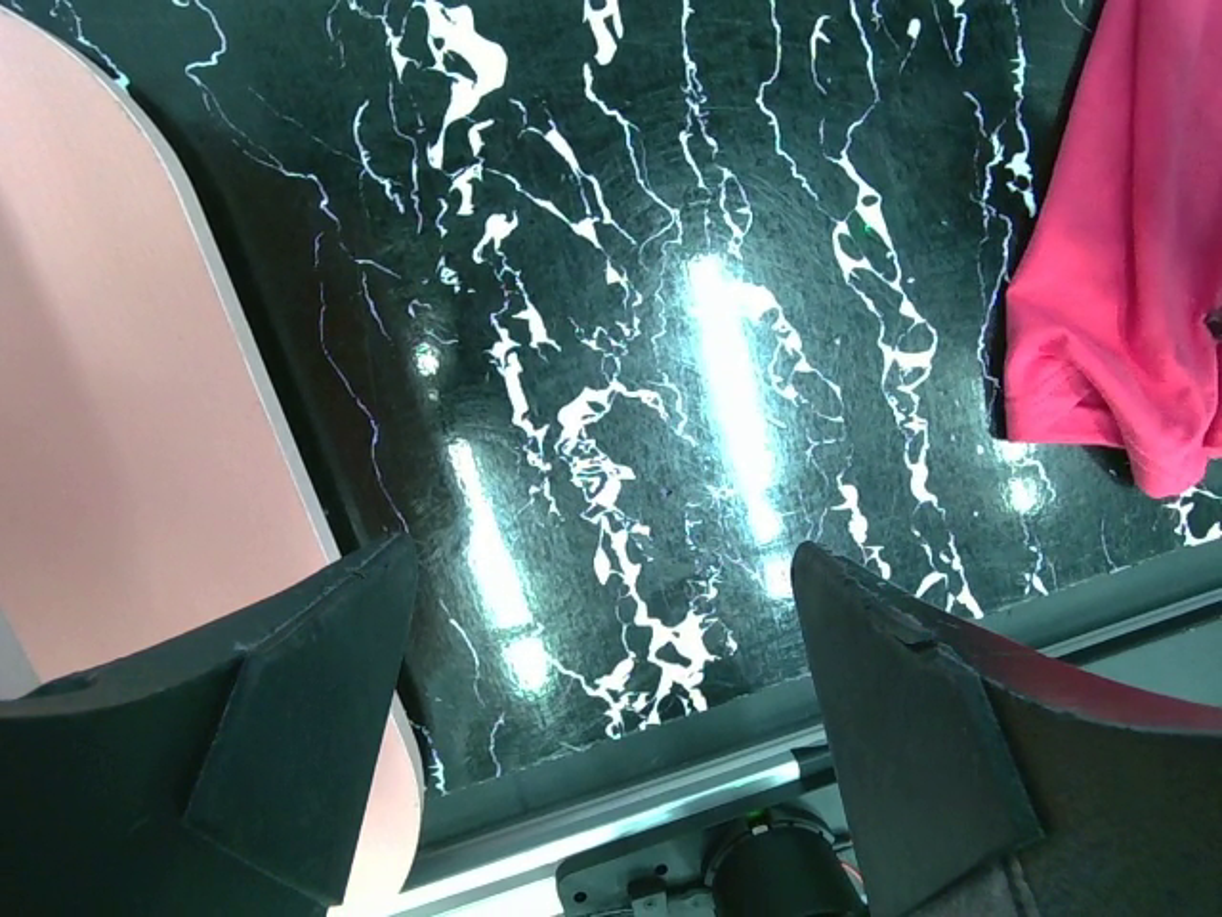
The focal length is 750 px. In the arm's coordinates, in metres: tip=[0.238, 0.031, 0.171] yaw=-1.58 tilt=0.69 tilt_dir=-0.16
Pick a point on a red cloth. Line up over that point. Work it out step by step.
Red cloth: at (1114, 295)
Going straight down, the gripper lands at: (560, 439)
Error right in the picture ≈ 0.232 m
Error up in the picture ≈ 0.062 m
Picture right, in the arm's axes = (cos(yaw), sin(yaw)) = (cos(-1.58), sin(-1.58)) = (-0.009, -1.000)
Picture up, in the arm's axes = (-sin(yaw), cos(yaw)) = (1.000, -0.009)
Move = error right · picture right + error up · picture up = 0.232 · (-0.009, -1.000) + 0.062 · (1.000, -0.009) = (0.060, -0.233) m
Goal = tip + move = (0.238, 0.031) + (0.060, -0.233) = (0.298, -0.202) m
Length of the move = √(0.060² + (-0.233)²) = 0.241 m
Lined up before moving (within 0.02 m)? 0.241 ≥ 0.02, so no
